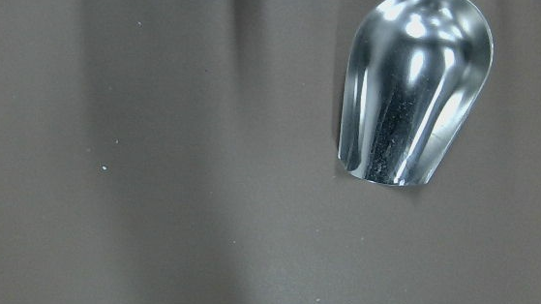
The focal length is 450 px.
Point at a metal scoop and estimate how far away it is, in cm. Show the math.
Position in the image: (415, 90)
Edge pixels: (370, 12), (488, 74)
Size in the image = sqrt((488 - 370)**2 + (74 - 12)**2) = 133 px
True size ~ 9.2 cm
Depth = focal length * true size / size in the image = 450 * 9.2 / 133 = 31.1 cm
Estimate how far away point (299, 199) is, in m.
0.350
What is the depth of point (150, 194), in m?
0.354
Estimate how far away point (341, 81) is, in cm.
34.6
